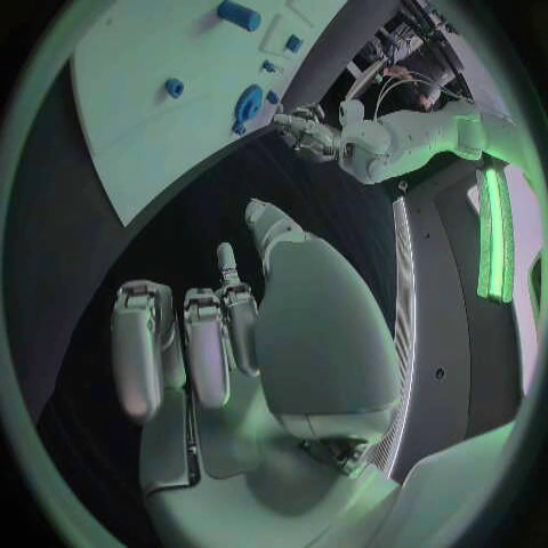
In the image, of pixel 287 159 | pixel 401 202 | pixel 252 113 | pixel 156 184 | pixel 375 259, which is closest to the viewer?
pixel 156 184

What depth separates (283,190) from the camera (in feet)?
2.93

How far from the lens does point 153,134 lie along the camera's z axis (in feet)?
0.35

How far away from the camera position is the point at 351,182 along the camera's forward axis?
1.38 meters

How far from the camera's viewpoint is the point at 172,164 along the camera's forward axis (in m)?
0.17

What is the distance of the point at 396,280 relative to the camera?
144.6cm

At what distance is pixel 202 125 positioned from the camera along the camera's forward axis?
0.536ft

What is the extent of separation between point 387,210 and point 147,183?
2.58 m

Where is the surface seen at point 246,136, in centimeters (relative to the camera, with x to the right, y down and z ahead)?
(-5.5, -25.5, 30.0)

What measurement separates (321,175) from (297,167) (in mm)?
258

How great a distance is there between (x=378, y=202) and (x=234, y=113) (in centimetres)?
216.4

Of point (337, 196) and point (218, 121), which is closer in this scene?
point (218, 121)

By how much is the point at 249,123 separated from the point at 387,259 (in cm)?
180.5

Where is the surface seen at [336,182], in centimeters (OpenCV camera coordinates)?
(59.6, -66.3, 121.9)

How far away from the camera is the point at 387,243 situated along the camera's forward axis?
1.53 meters

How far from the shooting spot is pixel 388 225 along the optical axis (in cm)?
168.0

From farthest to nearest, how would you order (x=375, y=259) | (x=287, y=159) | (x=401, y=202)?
(x=401, y=202), (x=375, y=259), (x=287, y=159)

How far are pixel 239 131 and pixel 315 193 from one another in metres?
0.93

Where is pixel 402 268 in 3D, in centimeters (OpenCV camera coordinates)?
(159.6, -5.0, 145.0)

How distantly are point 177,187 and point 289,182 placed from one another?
84.3 centimetres

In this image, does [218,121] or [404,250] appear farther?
[404,250]

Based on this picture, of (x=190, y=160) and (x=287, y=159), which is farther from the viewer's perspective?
(x=287, y=159)

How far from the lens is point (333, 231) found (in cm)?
104.4
